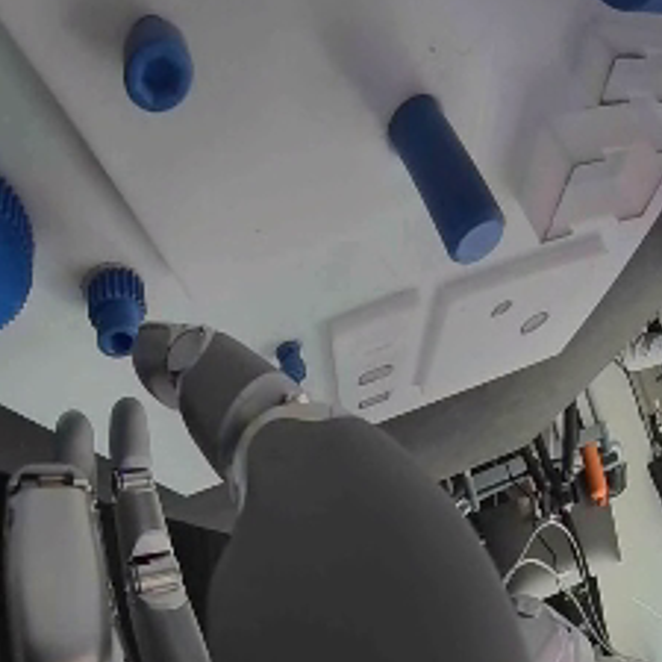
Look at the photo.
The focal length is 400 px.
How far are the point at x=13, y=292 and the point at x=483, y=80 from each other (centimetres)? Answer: About 15.3 cm
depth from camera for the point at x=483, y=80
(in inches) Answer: About 4.6 in
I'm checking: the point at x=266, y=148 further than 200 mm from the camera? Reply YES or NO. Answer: NO
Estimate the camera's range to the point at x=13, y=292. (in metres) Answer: About 0.099 m
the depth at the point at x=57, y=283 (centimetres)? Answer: About 11.9 cm
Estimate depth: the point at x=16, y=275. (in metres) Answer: About 0.096 m
